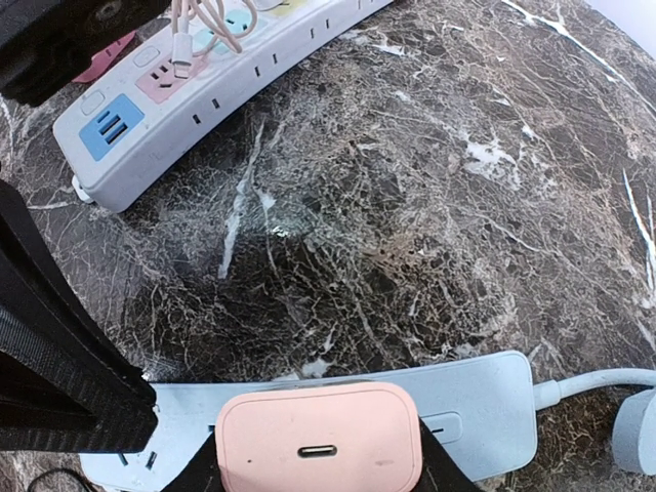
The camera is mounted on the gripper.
farther of the surface at (451, 60) and the surface at (155, 152): The surface at (451, 60).
farther one between the surface at (306, 436) and the surface at (305, 167): The surface at (305, 167).
camera proximity the surface at (276, 124) vs the surface at (433, 279): The surface at (433, 279).
est. distance the surface at (617, 213) to the surface at (305, 167): 171 mm.
sensor-to-surface at (617, 213) distance: 142 mm.
the surface at (276, 124) distance from the surface at (306, 436): 154 mm.
real distance the surface at (155, 152) to the surface at (451, 60): 177 mm.
